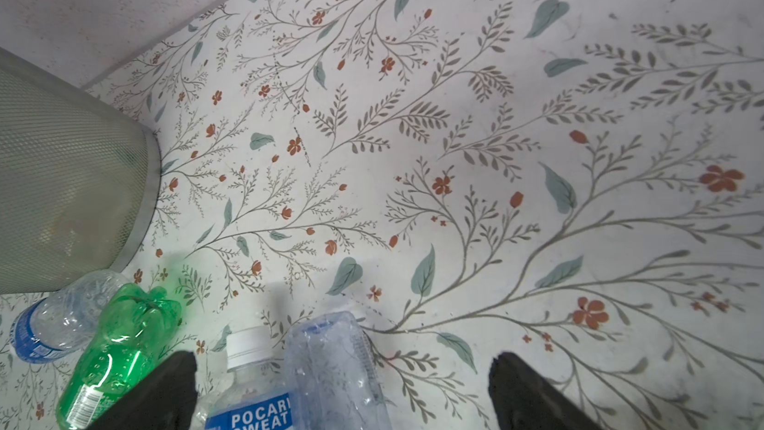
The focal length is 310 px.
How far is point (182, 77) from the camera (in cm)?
41.5
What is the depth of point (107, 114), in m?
0.352
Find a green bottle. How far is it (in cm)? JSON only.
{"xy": [138, 319], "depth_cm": 27.5}
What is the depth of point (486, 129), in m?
0.220
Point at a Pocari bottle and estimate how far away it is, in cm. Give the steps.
Location: (248, 427)
Edge pixels: (213, 405), (289, 401)
Span in pixels = sqrt((289 - 213)^2 + (405 - 401)^2) = 76 px
True span: about 4.8 cm
Depth = focal length * true span / span in pixels = 310 * 4.8 / 76 = 19.6 cm
